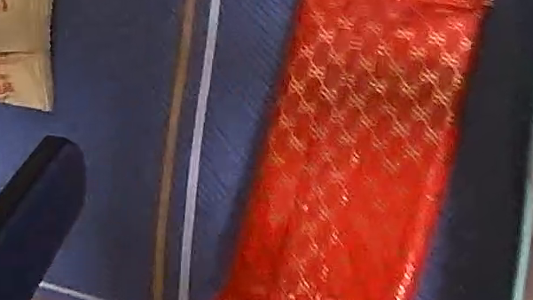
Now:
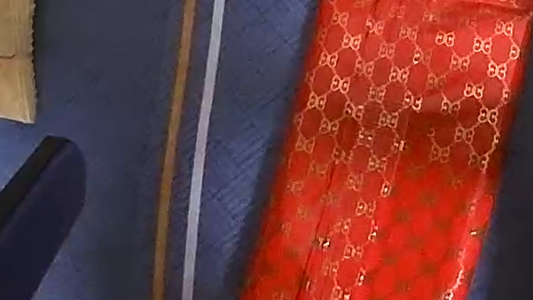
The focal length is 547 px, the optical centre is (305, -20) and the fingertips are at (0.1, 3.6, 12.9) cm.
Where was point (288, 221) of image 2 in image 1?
[273, 190]
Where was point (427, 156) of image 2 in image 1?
[390, 132]
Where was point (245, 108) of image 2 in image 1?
[237, 94]
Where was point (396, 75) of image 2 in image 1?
[364, 65]
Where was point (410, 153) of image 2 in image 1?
[375, 130]
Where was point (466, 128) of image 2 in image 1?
[423, 108]
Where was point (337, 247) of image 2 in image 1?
[314, 211]
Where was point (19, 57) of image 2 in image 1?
[38, 52]
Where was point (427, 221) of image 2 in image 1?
[390, 188]
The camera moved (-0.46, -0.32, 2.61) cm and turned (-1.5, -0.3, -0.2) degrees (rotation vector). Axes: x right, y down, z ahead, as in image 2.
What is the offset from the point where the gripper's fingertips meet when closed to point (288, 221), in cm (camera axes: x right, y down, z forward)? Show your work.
Same point in image 1: (273, 190)
Lens distortion: too large to triangulate
Depth ≈ 12.7 cm
Right of the camera ≈ -0.4 cm
Down from the camera ≈ 6.0 cm
Offset = (right, down, depth) - fingertips = (-0.4, 6.0, 12.7) - (0.1, 3.6, 12.9) = (-0.5, 2.4, -0.2) cm
Between the fingers? no
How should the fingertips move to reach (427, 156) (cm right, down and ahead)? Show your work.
Same point in image 1: (390, 132)
Lens distortion: too large to triangulate
Depth ≈ 12.4 cm
Right of the camera ≈ 2.9 cm
Down from the camera ≈ 4.2 cm
Offset = (right, down, depth) - fingertips = (2.9, 4.2, 12.4) - (0.1, 3.6, 12.9) = (2.8, 0.6, -0.5) cm
Between the fingers? maybe
